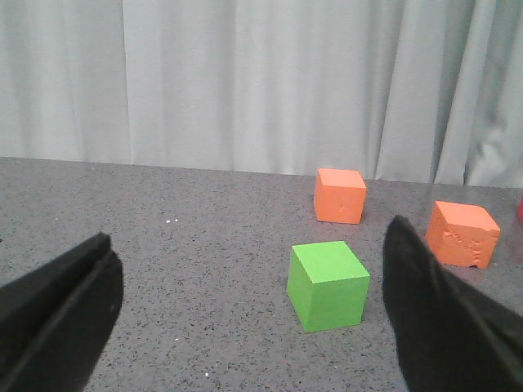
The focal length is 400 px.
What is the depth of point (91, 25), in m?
0.63
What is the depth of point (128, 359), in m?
0.36
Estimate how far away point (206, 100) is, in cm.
67.9
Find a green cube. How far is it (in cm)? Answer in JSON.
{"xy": [328, 284], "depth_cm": 37.4}
